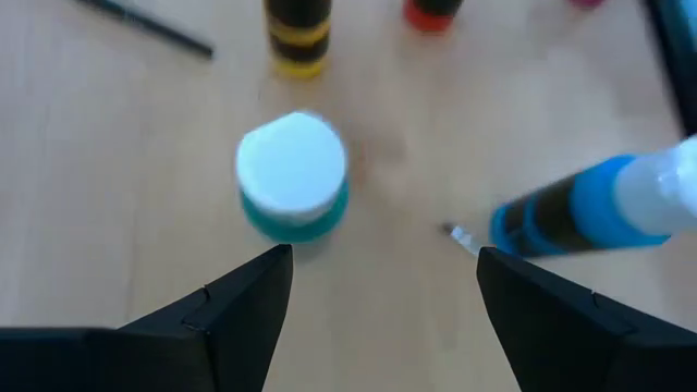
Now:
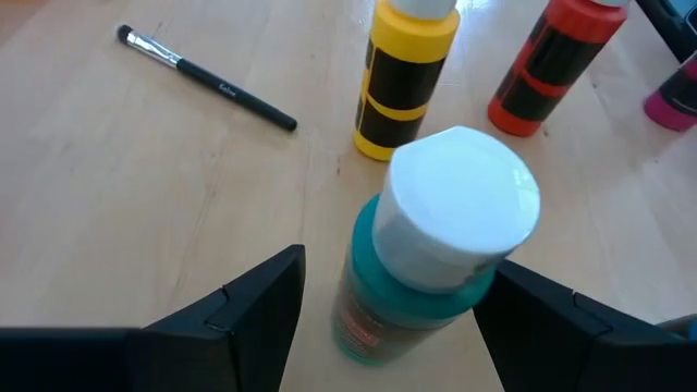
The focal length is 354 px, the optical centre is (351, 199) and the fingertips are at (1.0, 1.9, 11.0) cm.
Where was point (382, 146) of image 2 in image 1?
[296, 65]
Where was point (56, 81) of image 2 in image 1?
out of view
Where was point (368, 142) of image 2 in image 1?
[283, 62]
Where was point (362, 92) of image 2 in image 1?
[265, 15]
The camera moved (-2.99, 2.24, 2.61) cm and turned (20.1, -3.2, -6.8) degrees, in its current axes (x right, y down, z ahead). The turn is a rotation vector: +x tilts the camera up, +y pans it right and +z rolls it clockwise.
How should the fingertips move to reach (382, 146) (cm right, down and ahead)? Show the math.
Same point in image 1: (296, 65)
Lens distortion: small
Without the rotation = (296, 65) rotated by (-20.1, 3.2, 6.8) degrees = (327, 191)
Disparity in x = 327 − 382 = -55 px
Pixels from centre = 327 − 351 = -24 px
Depth = (focal length × move right − pixels from centre × move ahead) / disparity = (354 × (-2.99) − (-24) × 2.61) / (-55) = (-1058.46 − (-62.64)) / (-55) = -995.82 / (-55) = 18.1 cm
Right of the camera = (x − centre x) × depth / focal length = (382 − 351) × 18.1 / 354 = 1.6 cm
Down from the camera = (y − centre y) × depth / focal length = (146 − 199) × 18.1 / 354 = -2.7 cm
Offset = (right, down, depth) − fingertips = (1.6, -2.7, 18.1) − (1.0, 1.9, 11.0) = (0.6, -4.6, 7.1) cm
Would the fingertips close on that exact spot? no
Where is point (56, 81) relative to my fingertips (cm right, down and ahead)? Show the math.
Same point in image 1: out of view, so can't triangulate
Depth ≈ 19.3 cm
Right of the camera ≈ -16.4 cm
Down from the camera ≈ -6.6 cm
Offset = (right, down, depth) − fingertips = (-16.4, -6.6, 19.3) − (1.0, 1.9, 11.0) = (-17.4, -8.5, 8.3) cm
Would the fingertips close on that exact spot? no
